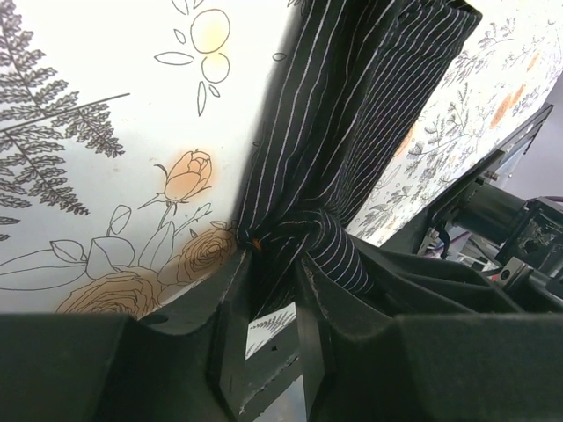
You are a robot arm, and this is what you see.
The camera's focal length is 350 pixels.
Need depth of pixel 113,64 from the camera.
8.0 centimeters.
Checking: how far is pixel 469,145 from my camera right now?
34.1 centimeters.
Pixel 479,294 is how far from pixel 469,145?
22.8 centimeters.
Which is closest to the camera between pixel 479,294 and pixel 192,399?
Pixel 192,399.
